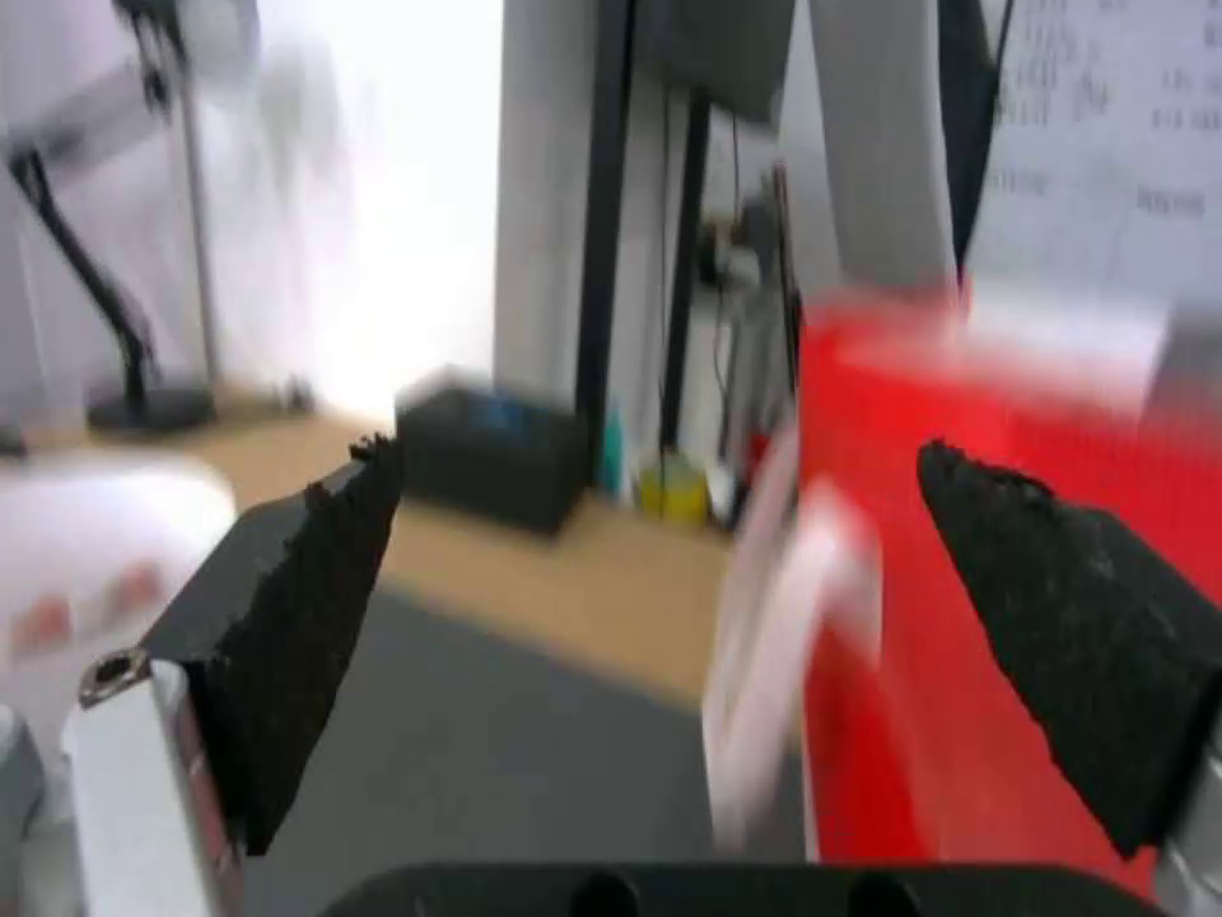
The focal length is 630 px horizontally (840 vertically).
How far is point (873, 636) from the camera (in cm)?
15.5
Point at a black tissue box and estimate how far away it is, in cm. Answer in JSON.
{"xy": [498, 456], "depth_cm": 68.7}
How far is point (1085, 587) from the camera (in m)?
0.086
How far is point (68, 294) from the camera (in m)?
1.038
